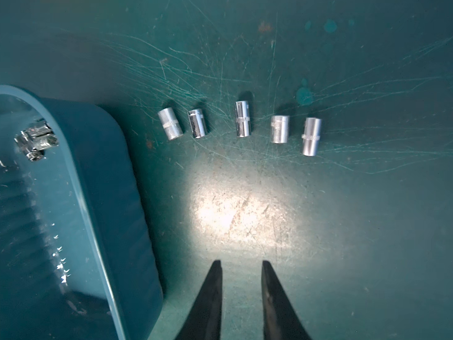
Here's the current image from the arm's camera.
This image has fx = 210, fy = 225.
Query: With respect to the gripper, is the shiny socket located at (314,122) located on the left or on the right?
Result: Right.
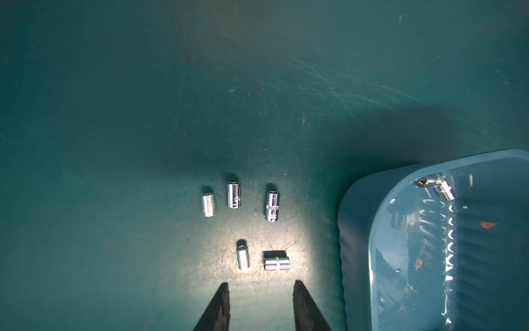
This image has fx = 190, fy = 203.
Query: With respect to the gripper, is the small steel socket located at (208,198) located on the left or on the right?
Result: Left.
